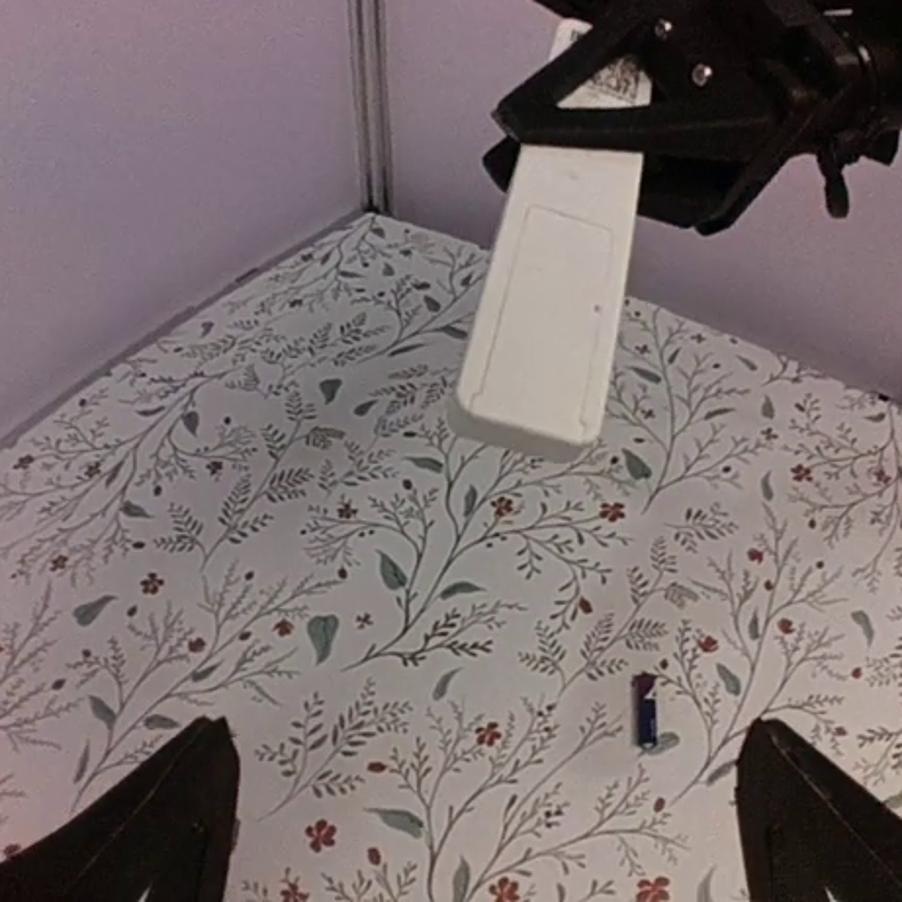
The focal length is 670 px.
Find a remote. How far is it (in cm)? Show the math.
Pixel: (550, 308)
Edges: (487, 278), (619, 314)
Span in pixels = √((619 − 487)² + (314 − 278)²) = 137 px
Real span ≈ 3.4 cm
Depth = focal length × real span / span in pixels = 670 × 3.4 / 137 = 16.6 cm
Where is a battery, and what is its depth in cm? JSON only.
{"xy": [644, 711], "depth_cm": 33.8}
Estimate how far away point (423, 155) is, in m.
0.772
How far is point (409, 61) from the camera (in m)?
0.698
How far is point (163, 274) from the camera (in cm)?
60.4
